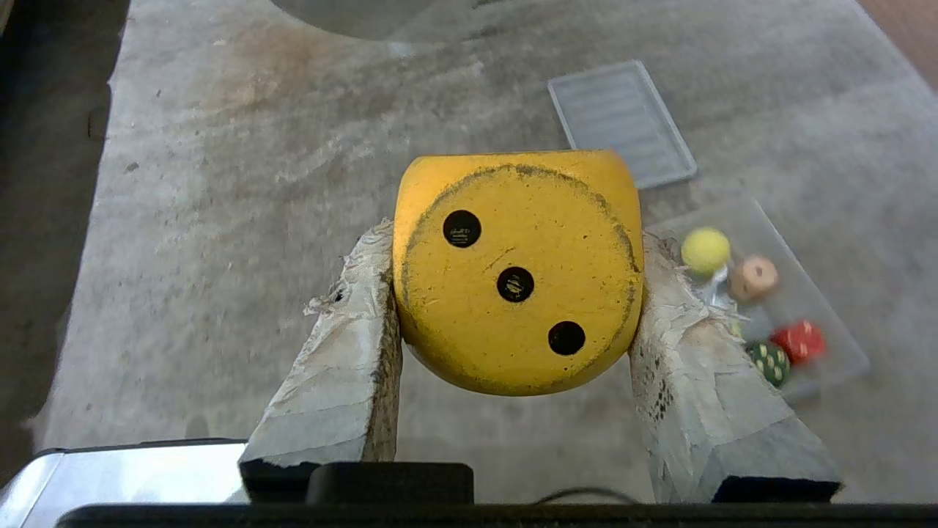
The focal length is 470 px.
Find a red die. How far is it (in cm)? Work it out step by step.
Location: (799, 338)
Opposite edges: (783, 349), (821, 332)
Apparent span = sqrt((821 - 783)^2 + (349 - 332)^2) = 42 px
True span ≈ 5.5 cm
Distance from the camera = focal length * true span / apparent span = 470 * 5.5 / 42 = 61.5 cm
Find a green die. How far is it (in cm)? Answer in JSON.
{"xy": [766, 354], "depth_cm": 59.1}
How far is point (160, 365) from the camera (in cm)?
72.6
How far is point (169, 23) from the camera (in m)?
1.066
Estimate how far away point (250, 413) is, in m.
0.682
